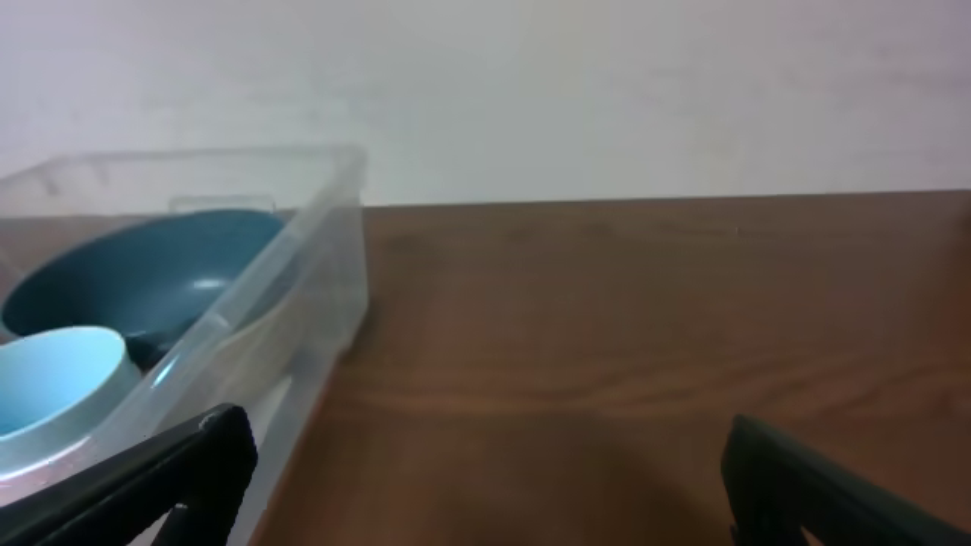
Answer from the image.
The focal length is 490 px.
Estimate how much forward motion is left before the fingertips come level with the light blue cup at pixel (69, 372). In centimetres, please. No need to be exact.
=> Estimated 12cm.
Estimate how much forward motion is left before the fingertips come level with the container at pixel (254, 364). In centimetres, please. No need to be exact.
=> Estimated 14cm.
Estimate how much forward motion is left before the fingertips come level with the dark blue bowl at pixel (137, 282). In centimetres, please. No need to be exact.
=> Estimated 26cm.
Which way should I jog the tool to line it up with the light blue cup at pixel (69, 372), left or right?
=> Hmm, left.
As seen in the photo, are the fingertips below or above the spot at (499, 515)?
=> In the photo, the fingertips are above the spot at (499, 515).
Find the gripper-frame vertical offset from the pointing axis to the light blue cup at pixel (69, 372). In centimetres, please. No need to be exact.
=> It's 7cm down in the gripper's frame.
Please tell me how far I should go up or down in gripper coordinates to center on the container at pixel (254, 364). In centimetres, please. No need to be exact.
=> Go 8cm down.
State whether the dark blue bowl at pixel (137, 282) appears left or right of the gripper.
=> I'd say left.
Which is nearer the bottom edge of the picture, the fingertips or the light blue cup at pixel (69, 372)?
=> The fingertips are closer to the bottom edge than the light blue cup at pixel (69, 372).
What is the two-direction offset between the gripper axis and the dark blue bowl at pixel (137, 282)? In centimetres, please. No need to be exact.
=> Move the gripper 26cm left and 9cm down.
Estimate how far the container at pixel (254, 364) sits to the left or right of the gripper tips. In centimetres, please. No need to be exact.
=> Just about 12cm left.
